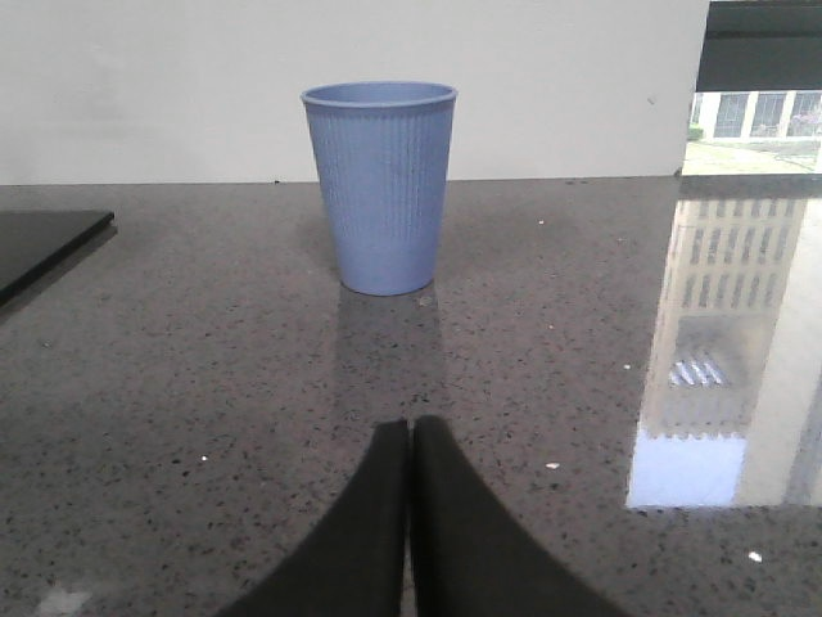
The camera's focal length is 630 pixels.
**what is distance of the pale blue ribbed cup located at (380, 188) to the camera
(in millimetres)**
311 mm, roughly.

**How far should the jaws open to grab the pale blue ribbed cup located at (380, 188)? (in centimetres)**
roughly 6.6 cm

